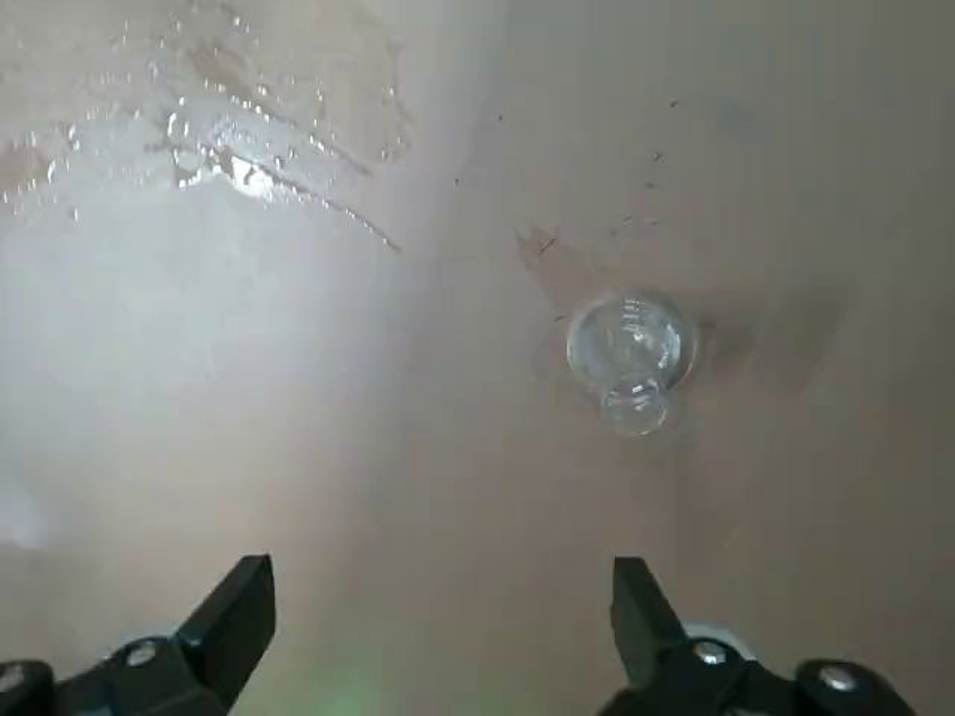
Your fingertips get to the flask if you move the hand 123 mm to the right, 24 mm up and 299 mm forward.
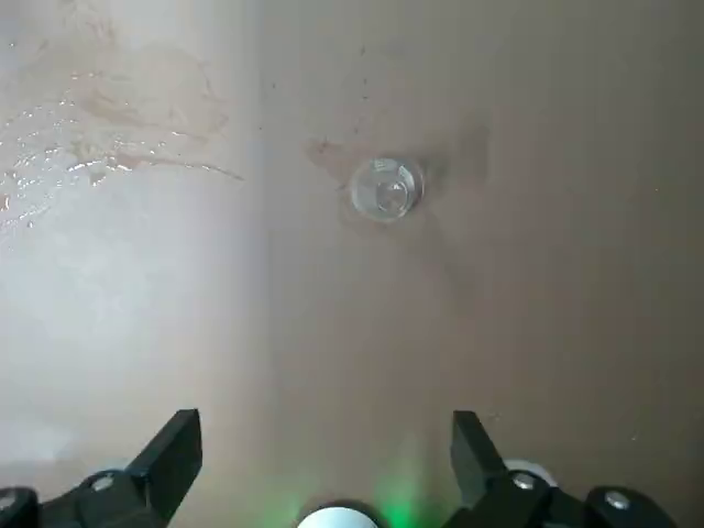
Your fingertips get to the flask if you move the hand 50 mm to the right, 107 mm up and 432 mm forward.
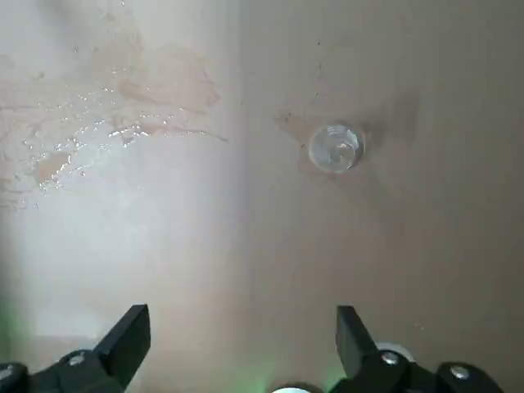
Your fingertips get to the flask if you move the hand 137 mm to the right, 94 mm up and 414 mm forward.
